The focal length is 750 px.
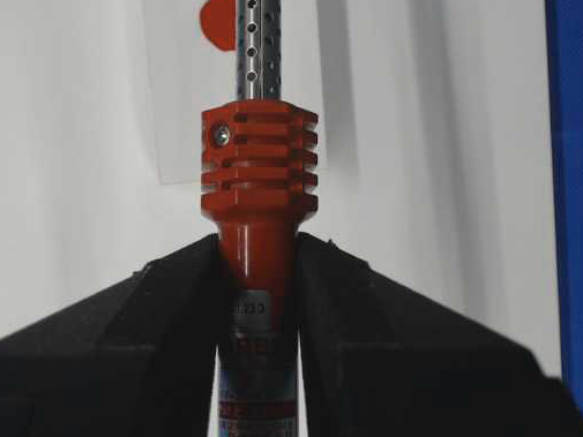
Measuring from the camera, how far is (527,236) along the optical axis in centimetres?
26.8

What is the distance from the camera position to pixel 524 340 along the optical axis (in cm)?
27.0

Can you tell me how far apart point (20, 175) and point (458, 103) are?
152 millimetres

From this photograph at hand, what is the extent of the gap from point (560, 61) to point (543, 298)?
3.30 inches

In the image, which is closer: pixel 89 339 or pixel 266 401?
pixel 89 339

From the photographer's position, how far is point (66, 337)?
0.08 meters

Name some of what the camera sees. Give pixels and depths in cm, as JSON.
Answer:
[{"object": "soldering iron", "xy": [256, 176], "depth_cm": 14.4}]

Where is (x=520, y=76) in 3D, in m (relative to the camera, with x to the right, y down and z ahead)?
(0.079, -0.049, 0.264)

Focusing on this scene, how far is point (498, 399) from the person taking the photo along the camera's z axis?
0.241ft

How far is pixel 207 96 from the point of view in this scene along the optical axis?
0.24 meters

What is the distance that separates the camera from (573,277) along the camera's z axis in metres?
0.28

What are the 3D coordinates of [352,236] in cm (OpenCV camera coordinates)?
(2.1, 0.6, 26.1)

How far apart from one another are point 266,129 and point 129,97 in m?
0.12

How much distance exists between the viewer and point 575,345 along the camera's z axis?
27.7cm

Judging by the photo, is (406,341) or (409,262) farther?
(409,262)

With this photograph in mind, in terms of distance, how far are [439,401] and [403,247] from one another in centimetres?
19.2

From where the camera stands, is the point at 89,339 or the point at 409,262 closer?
the point at 89,339

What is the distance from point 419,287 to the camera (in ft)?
0.87
